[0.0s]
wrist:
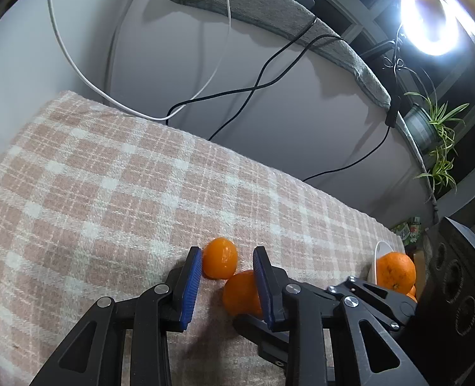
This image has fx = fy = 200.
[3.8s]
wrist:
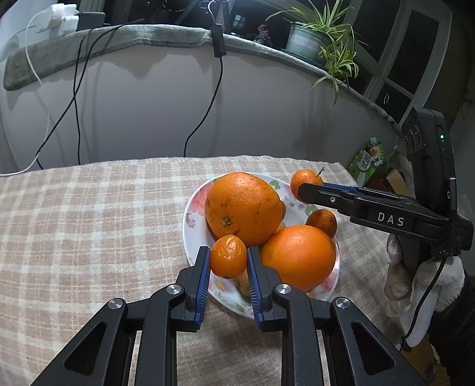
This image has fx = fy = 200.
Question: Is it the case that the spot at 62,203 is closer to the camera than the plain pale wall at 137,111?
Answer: Yes.

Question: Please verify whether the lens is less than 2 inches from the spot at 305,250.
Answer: No.

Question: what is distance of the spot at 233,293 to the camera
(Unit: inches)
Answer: 5.7

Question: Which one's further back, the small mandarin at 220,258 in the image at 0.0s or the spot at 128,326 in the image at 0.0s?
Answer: small mandarin at 220,258 in the image at 0.0s

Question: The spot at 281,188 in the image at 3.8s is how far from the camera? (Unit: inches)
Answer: 10.0

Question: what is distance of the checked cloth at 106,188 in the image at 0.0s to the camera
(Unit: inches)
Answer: 4.5

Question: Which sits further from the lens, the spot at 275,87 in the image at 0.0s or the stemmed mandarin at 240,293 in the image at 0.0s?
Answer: spot at 275,87 in the image at 0.0s

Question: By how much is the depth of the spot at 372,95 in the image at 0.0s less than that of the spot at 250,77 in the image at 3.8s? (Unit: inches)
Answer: 4.0

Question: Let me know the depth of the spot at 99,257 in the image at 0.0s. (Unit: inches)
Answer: 3.6

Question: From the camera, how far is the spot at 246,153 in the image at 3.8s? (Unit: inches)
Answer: 21.0

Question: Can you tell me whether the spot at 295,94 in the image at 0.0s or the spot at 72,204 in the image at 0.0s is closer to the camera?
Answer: spot at 72,204 in the image at 0.0s

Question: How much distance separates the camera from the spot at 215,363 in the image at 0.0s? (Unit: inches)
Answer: 3.6

